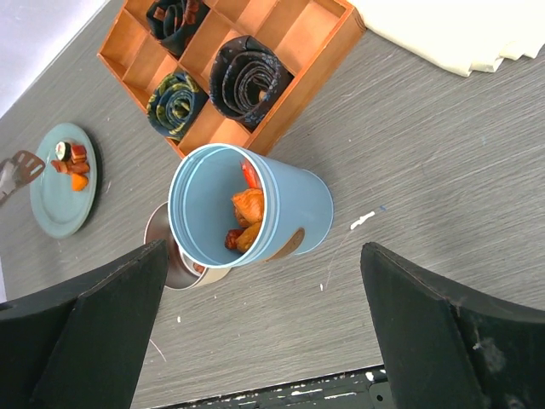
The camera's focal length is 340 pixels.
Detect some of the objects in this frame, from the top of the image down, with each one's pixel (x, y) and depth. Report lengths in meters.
- rolled dark necktie: [174, 23], 0.459 m
- white cloth: [461, 37], 0.313 m
- orange wooden organizer box: [311, 38], 0.406 m
- rolled dark necktie: [248, 78], 0.408 m
- rolled dark necktie: [177, 101], 0.463 m
- sushi roll: [63, 150], 0.600 m
- red chili pepper: [251, 176], 0.330 m
- orange food piece: [79, 181], 0.599 m
- orange food piece: [249, 204], 0.333 m
- light blue plate: [60, 211], 0.647 m
- light blue plastic container: [200, 213], 0.331 m
- orange food piece: [244, 242], 0.323 m
- beige metal cup: [181, 273], 0.450 m

